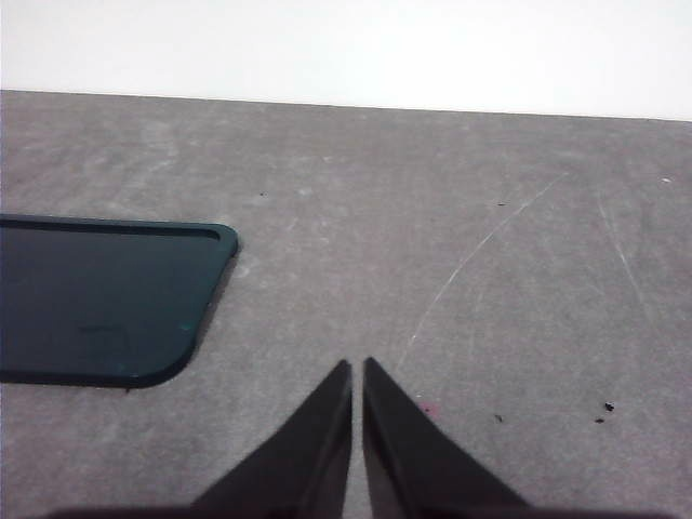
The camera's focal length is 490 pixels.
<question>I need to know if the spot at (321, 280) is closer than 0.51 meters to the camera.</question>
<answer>Yes</answer>
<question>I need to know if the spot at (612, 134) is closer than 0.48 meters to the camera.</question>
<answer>No</answer>
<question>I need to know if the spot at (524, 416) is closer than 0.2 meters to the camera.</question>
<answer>No</answer>
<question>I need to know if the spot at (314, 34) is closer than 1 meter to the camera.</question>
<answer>Yes</answer>
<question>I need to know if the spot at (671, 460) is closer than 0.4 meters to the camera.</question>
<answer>Yes</answer>
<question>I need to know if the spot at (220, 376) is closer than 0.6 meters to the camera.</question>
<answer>Yes</answer>
